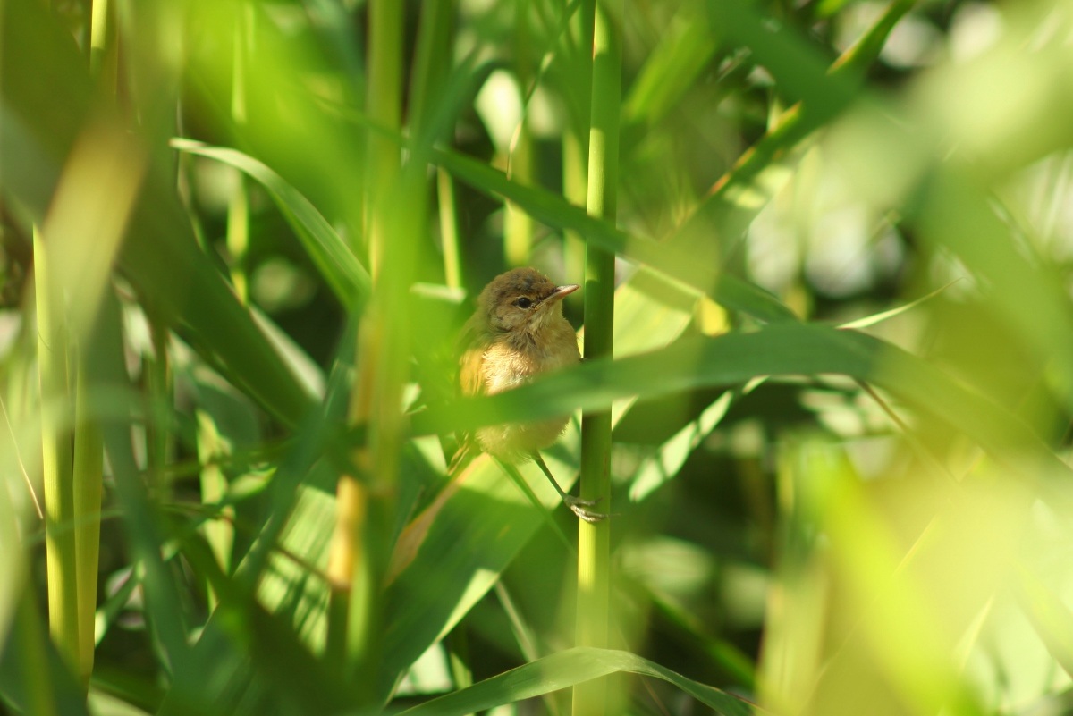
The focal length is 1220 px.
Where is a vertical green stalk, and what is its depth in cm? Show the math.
Pixel: (55, 458)
Endpoints: (37, 230), (71, 667)
Size in the image = √((71 − 37)² + (667 − 230)²) = 438 px
Real size ≈ 11.2 cm
Distance from the camera = focal length × real size / size in the image = 1220 × 11.2 / 438 = 31.2 cm
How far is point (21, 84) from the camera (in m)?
0.24
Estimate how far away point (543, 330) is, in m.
0.44
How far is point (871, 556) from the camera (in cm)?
23.4
